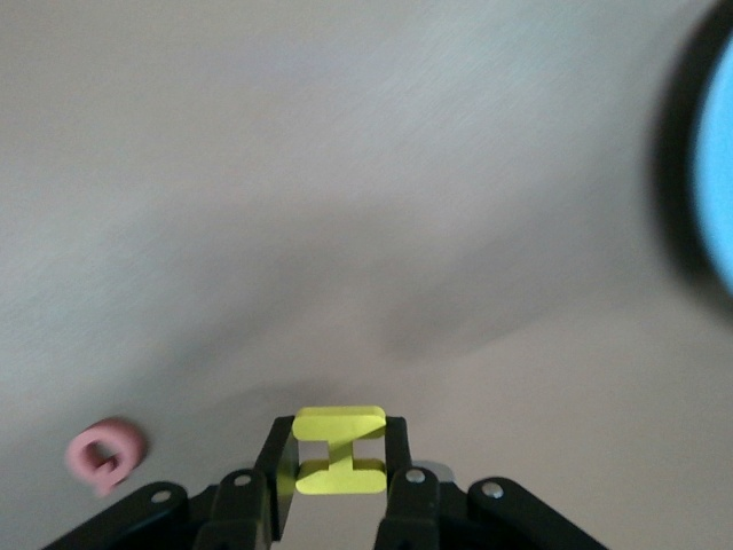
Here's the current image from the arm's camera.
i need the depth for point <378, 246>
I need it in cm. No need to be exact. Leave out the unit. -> 21
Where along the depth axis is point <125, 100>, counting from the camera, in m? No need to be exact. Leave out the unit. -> 0.20
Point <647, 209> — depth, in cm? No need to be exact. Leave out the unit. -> 21
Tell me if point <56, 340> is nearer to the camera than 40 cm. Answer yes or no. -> Yes.
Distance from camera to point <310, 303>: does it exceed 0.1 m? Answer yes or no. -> Yes.
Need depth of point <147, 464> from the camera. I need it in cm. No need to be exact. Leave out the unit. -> 23
